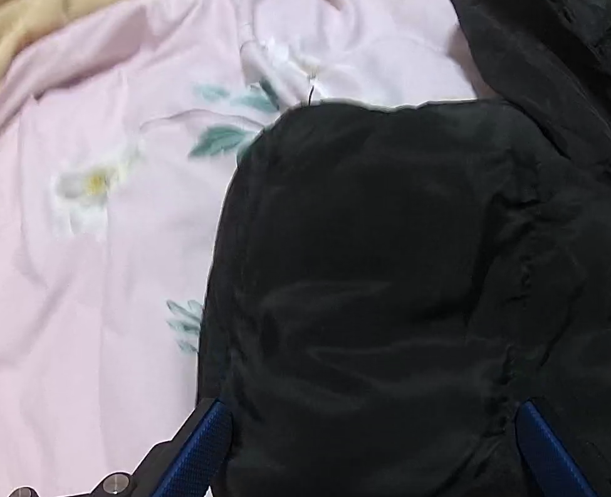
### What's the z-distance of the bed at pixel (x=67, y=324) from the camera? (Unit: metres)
0.185 metres

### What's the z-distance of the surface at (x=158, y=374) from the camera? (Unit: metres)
0.157 metres

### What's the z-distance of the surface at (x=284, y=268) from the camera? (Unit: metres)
0.127 metres

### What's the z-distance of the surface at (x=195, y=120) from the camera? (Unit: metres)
0.240 metres

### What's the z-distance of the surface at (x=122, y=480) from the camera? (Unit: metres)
0.069 metres

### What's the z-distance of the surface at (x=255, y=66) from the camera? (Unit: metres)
0.265 metres

